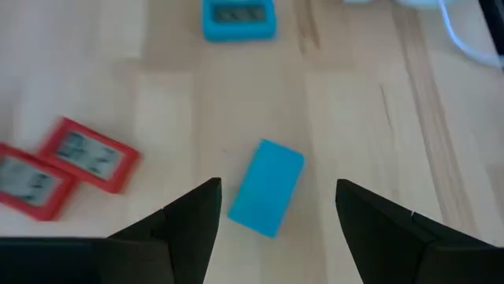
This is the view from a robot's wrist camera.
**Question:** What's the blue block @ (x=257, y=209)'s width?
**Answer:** Maybe 0.035 m.

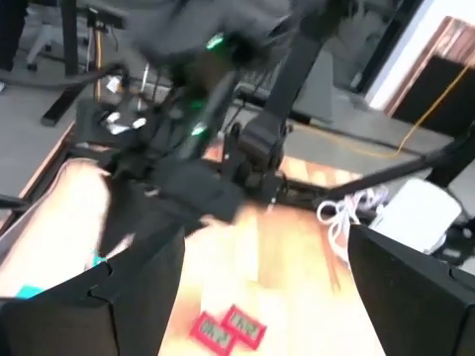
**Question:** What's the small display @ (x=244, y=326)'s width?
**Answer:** Maybe 0.035 m.

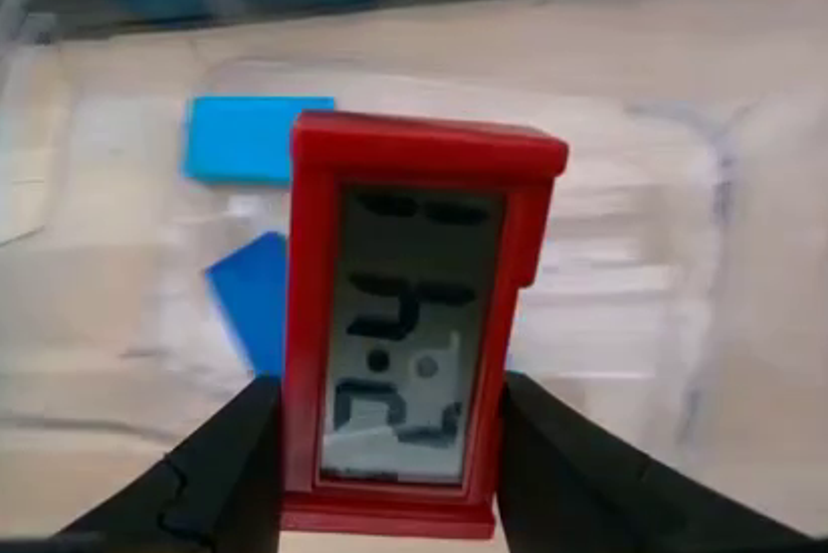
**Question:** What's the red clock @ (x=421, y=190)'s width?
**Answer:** Maybe 0.030 m.

